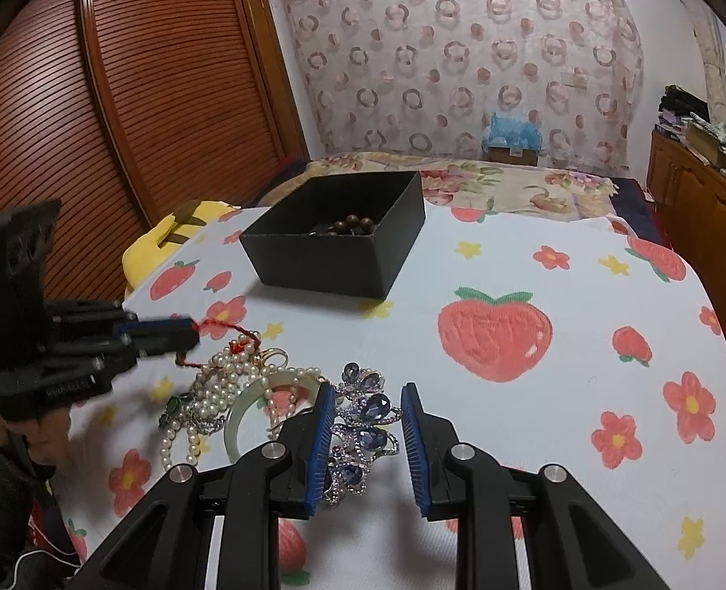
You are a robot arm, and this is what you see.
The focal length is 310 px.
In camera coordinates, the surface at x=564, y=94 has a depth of 1.26 m.
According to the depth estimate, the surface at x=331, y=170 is 1.31 m from the camera.
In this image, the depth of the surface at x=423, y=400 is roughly 0.17 m.
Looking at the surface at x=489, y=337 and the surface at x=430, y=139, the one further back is the surface at x=430, y=139.
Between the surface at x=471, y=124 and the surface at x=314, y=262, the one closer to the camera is the surface at x=314, y=262.
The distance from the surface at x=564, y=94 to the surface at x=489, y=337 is 2.01 m.
